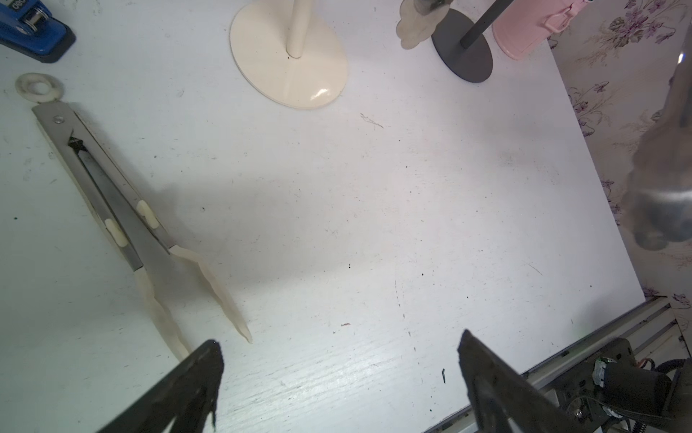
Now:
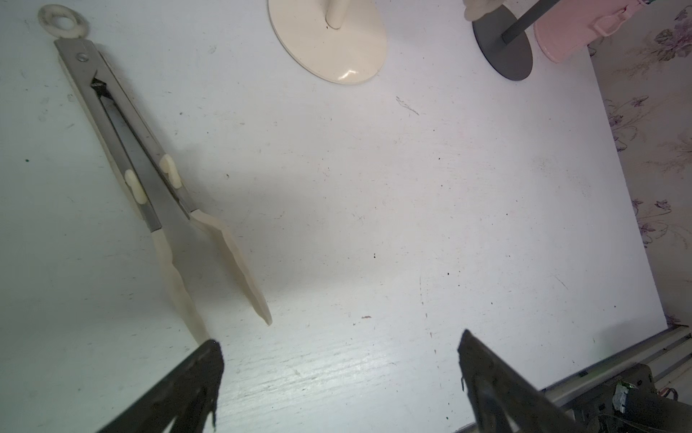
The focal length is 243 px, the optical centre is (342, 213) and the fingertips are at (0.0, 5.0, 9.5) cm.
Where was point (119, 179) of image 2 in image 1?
[100, 225]
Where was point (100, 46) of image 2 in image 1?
[75, 104]
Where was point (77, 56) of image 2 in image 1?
[53, 119]
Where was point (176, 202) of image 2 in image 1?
[155, 239]
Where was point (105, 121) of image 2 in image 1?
[83, 175]
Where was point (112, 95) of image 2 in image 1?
[88, 150]
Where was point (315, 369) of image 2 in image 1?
[299, 378]
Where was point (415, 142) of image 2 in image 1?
[382, 154]
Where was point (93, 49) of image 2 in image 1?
[68, 110]
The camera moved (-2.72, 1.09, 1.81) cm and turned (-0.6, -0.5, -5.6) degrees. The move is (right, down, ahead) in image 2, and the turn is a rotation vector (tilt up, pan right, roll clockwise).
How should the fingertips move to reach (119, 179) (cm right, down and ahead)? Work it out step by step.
Match in image 1: (100, 225)
Lens distortion: small, but non-square pixels can throw off triangulation
Depth ≈ 16.2 cm
Right of the camera ≈ -14.9 cm
Down from the camera ≈ -2.1 cm
Offset = (right, down, depth) - fingertips = (-14.9, -2.1, 16.2) - (0.0, 5.0, 9.5) = (-14.9, -7.1, 6.7) cm
If I closed now, would that point be between the fingertips? no
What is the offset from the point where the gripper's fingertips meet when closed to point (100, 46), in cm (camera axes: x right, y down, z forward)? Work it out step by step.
Match in image 1: (75, 104)
Lens distortion: small, but non-square pixels can throw off triangulation
Depth ≈ 18.6 cm
Right of the camera ≈ -18.6 cm
Down from the camera ≈ -12.0 cm
Offset = (right, down, depth) - fingertips = (-18.6, -12.0, 18.6) - (0.0, 5.0, 9.5) = (-18.6, -17.0, 9.1) cm
If I closed now, would that point be between the fingertips? no
